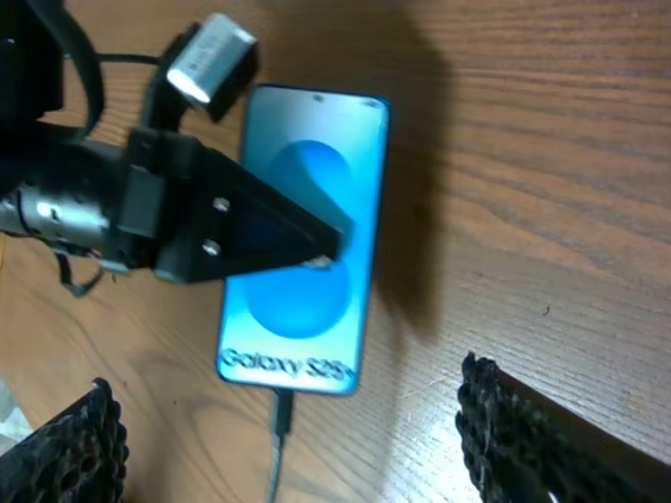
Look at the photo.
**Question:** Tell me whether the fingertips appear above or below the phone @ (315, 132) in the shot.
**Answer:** The fingertips appear below the phone @ (315, 132) in the shot.

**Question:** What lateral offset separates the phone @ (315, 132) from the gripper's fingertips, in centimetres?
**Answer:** 1.9 cm to the right, approximately.

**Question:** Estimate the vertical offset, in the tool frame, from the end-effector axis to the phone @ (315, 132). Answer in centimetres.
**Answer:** Move the gripper 3.0 cm up.

